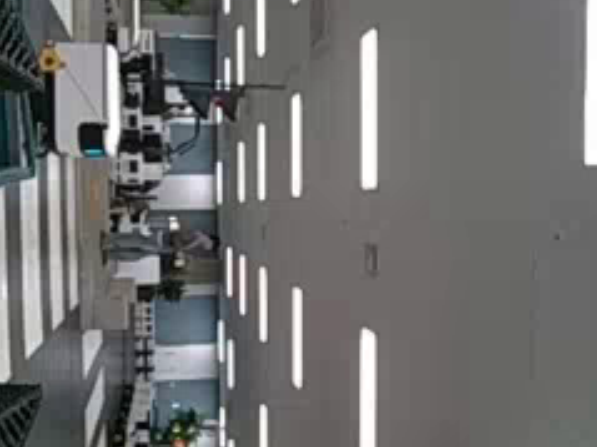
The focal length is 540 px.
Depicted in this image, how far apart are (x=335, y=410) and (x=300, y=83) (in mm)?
3741

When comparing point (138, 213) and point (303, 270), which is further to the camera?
point (138, 213)

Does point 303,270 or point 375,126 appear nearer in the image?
point 375,126

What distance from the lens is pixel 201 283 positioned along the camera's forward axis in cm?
1171.4

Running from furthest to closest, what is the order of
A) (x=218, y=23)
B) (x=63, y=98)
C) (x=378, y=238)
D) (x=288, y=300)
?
(x=218, y=23) > (x=288, y=300) > (x=378, y=238) > (x=63, y=98)

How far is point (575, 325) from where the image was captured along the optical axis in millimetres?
2330

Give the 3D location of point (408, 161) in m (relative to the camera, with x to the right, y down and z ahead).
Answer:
(0.742, -0.429, 3.843)

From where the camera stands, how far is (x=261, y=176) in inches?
353.65

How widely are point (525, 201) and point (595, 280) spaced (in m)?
0.542

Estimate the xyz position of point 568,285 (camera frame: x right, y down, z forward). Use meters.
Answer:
(1.112, 0.262, 2.371)

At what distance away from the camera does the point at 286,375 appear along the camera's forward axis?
733.7 centimetres

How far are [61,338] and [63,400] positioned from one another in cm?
67.2

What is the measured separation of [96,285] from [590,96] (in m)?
6.038

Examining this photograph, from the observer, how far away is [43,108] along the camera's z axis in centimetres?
343.6

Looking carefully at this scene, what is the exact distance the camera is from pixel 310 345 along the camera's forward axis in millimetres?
6256

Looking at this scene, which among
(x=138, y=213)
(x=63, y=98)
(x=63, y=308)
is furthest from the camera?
(x=138, y=213)

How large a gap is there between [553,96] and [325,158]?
328.9 cm

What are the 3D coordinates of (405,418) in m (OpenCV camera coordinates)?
(0.743, 1.372, 3.866)

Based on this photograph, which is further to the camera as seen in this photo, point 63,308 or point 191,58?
point 191,58

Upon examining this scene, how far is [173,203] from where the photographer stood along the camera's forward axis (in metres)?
11.369

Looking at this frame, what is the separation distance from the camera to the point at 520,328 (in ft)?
8.758

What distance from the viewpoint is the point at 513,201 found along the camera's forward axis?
2.725 metres

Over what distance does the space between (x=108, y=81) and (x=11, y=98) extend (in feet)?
10.876
